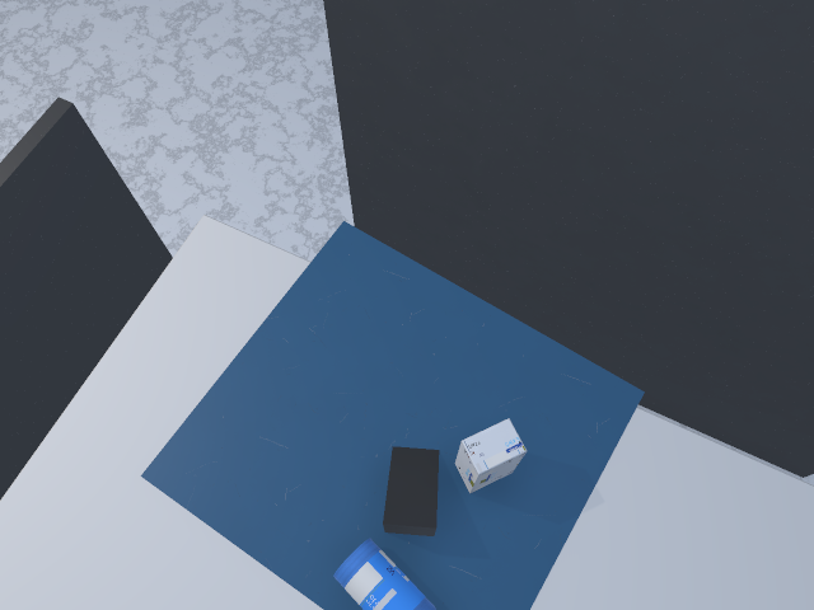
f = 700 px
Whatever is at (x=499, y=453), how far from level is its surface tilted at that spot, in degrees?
0°
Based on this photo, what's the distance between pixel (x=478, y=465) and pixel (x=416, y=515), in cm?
8 cm
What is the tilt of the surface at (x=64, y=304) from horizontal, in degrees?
90°
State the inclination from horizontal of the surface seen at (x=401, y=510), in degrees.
38°
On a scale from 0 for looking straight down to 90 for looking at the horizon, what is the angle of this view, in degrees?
24°
